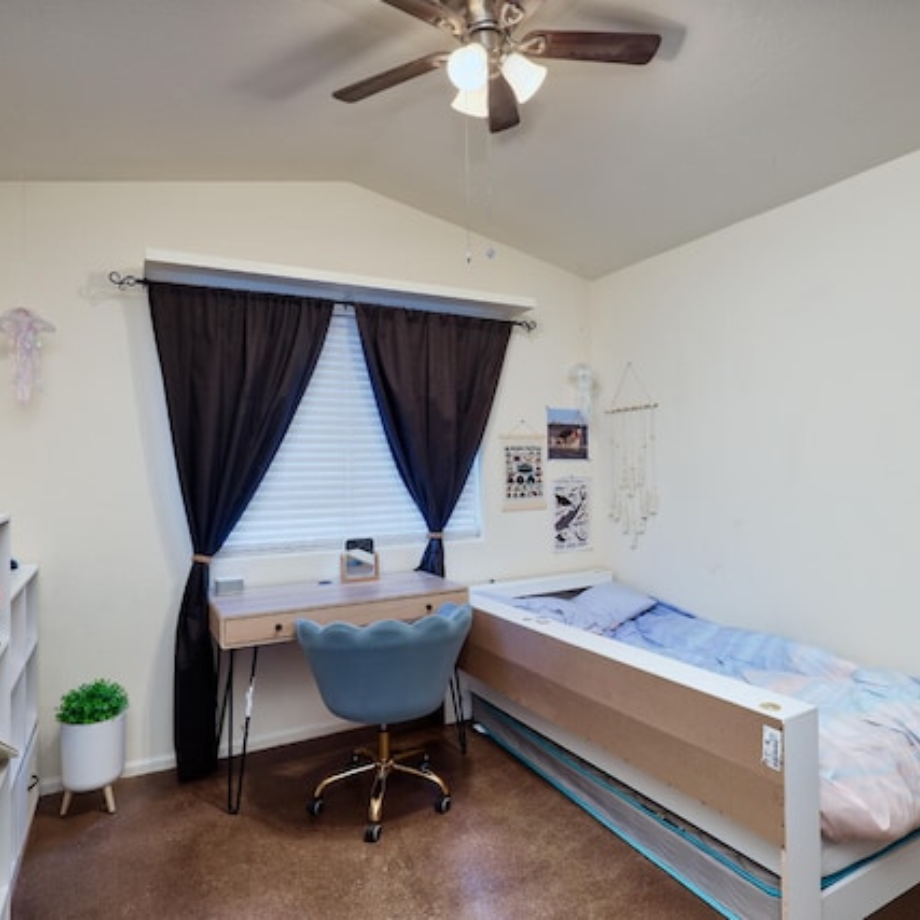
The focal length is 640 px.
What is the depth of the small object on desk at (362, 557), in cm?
308.0
